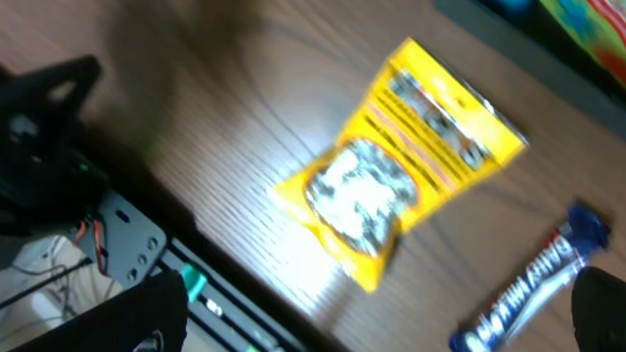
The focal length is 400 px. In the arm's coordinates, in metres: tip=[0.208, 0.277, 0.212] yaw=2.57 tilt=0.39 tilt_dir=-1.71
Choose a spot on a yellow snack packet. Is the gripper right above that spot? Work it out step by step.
Yellow snack packet: pixel (395, 163)
Going straight down, the gripper lands at: (420, 185)
Gap right in the image ≈ -0.018 m
Gap up in the image ≈ 0.015 m
Image right, in the arm's axes = (cos(yaw), sin(yaw)) = (cos(2.57), sin(2.57)) = (-0.841, 0.541)
Image up, in the arm's axes = (-sin(yaw), cos(yaw)) = (-0.541, -0.841)
Move = gap right × image right + gap up × image up = -0.018 × (-0.841, 0.541) + 0.015 × (-0.541, -0.841) = (0.007, -0.022) m
Target = tip + move = (0.208, 0.277) + (0.007, -0.022) = (0.215, 0.255) m
Distance to move = √(0.007² + (-0.022)²) = 0.023 m
Lined up (within 0.02 m)? 0.023 ≥ 0.02, so no
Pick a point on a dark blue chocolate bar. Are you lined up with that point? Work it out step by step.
Dark blue chocolate bar: pixel (531, 289)
Going straight down, the gripper lands at: (420, 185)
Gap right in the image ≈ 0.080 m
Gap up in the image ≈ -0.076 m
Image right, in the arm's axes = (cos(yaw), sin(yaw)) = (cos(2.57), sin(2.57)) = (-0.841, 0.541)
Image up, in the arm's axes = (-sin(yaw), cos(yaw)) = (-0.541, -0.841)
Move = gap right × image right + gap up × image up = 0.080 × (-0.841, 0.541) + (-0.076) × (-0.541, -0.841) = (-0.026, 0.107) m
Target = tip + move = (0.208, 0.277) + (-0.026, 0.107) = (0.182, 0.384) m
Distance to move = √((-0.026)² + 0.107²) = 0.110 m
Lined up (within 0.02 m)? 0.110 ≥ 0.02, so no
